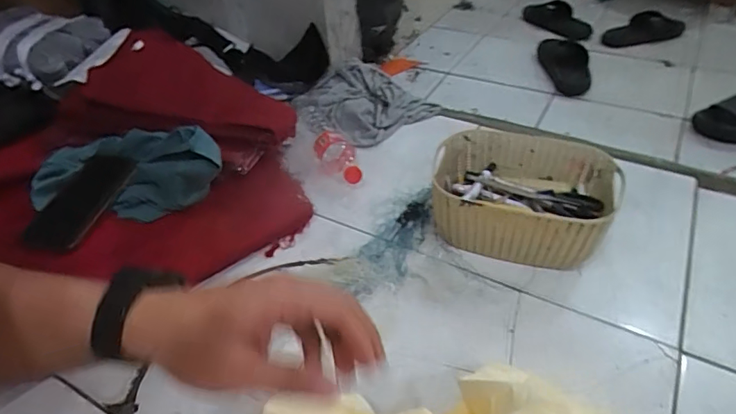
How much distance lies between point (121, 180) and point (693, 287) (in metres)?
0.81

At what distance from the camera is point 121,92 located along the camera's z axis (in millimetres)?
801

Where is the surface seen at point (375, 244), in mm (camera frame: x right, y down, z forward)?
(11, 58, 744)

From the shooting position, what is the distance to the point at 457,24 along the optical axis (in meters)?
1.89

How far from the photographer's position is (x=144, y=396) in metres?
0.57

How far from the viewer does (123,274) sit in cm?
29.5

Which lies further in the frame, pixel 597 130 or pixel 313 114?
pixel 597 130

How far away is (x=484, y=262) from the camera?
2.322 feet

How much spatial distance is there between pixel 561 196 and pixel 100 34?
92.3cm

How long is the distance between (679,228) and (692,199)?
0.11 metres

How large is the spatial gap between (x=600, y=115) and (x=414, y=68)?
53.0 centimetres

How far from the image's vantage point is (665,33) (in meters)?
1.42

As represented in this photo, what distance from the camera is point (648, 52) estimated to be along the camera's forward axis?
1425 mm

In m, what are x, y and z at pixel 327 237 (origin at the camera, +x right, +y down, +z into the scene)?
(-0.066, 0.049, 0.787)

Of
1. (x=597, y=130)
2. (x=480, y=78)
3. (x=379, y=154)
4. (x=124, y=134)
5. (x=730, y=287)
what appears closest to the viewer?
(x=730, y=287)

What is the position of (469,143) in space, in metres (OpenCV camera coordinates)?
(0.163, -0.102, 0.776)

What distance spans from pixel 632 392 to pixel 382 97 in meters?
0.71

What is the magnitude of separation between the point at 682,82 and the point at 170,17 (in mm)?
1248

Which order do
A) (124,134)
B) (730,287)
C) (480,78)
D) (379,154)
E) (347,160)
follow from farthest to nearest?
(480,78) → (379,154) → (347,160) → (124,134) → (730,287)

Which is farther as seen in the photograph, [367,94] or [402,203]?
[367,94]

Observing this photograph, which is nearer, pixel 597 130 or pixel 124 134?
pixel 124 134

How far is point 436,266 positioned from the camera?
0.72 m

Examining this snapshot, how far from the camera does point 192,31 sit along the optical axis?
1.02 m
